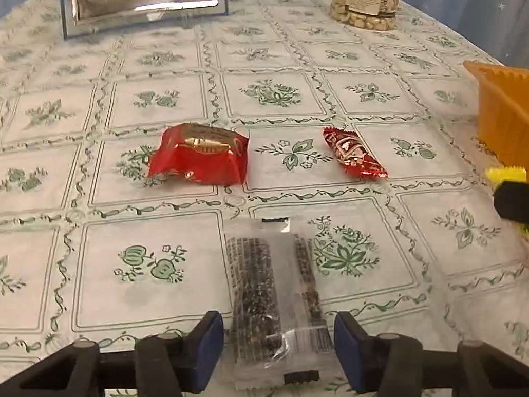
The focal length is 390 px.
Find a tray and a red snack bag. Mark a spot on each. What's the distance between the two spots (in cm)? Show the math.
Tray: at (526, 121), depth ≈ 23.6 cm
Red snack bag: at (201, 153), depth ≈ 22.9 cm
Difference in the image plane ≈ 23.4 cm
Depth difference = 23.6 − 22.9 = 0.7 cm
Total distance = √(difference in the image plane² + depth difference²) = √(23.4² + 0.7²) = 23.4 cm
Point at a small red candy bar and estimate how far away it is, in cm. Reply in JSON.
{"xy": [354, 153], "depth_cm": 25.8}
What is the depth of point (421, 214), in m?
0.245
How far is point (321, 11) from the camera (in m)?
0.542
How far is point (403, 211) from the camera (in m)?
0.245
